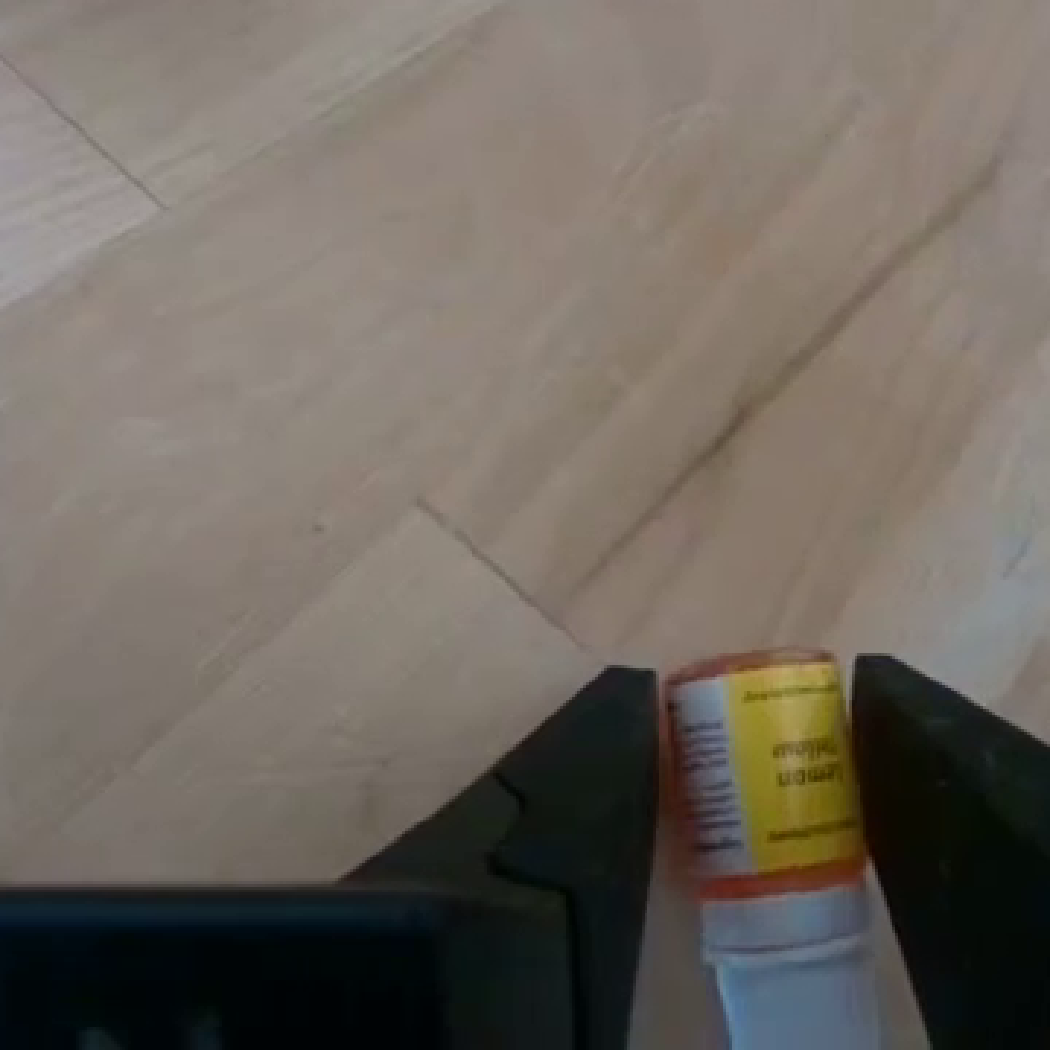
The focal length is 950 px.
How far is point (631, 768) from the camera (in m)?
0.08
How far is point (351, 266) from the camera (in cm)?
8.4
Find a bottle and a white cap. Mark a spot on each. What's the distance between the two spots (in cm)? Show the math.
Bottle: pixel (765, 791), depth ~ 8.4 cm
White cap: pixel (786, 943), depth ~ 8.3 cm
Difference in the image plane ~ 1.3 cm
Depth difference = 8.4 - 8.3 = 0.1 cm
Distance = sqrt(difference in the image plane**2 + depth difference**2) = sqrt(1.3**2 + 0.1**2) = 1.3 cm
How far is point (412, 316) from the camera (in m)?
0.09
